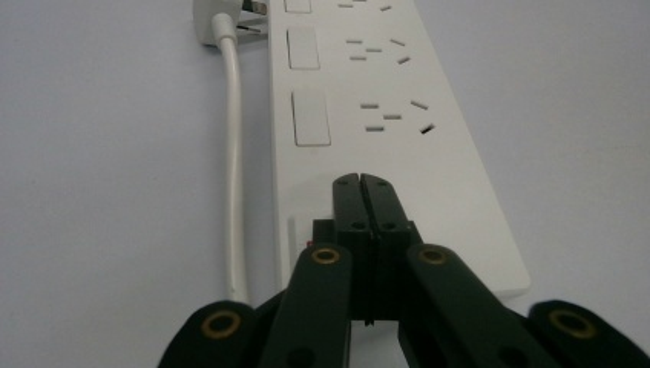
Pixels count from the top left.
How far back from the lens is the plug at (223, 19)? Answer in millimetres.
167 millimetres, roughly.
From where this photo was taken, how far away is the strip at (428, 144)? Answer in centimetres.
Estimated at 13.7 centimetres.
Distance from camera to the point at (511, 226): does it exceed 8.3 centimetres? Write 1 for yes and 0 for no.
1
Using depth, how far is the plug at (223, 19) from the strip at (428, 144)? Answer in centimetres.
11.9 centimetres or so.
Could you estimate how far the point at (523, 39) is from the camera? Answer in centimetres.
Roughly 23.0 centimetres.
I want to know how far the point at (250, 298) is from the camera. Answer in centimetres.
It's about 12.1 centimetres away.
